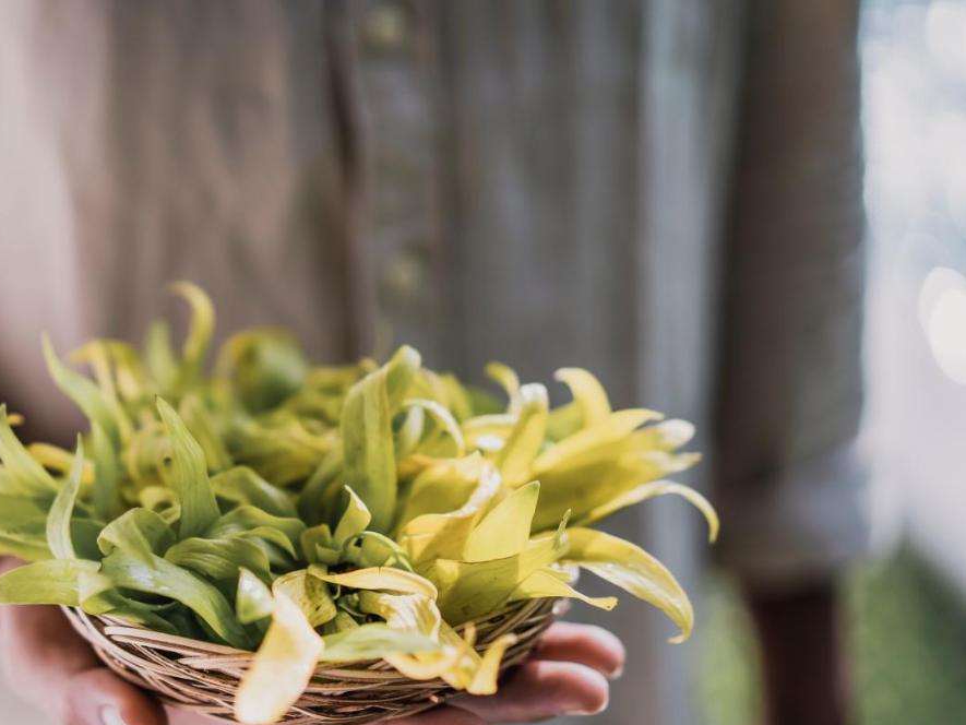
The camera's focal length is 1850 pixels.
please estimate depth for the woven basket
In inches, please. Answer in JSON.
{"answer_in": 21.5}

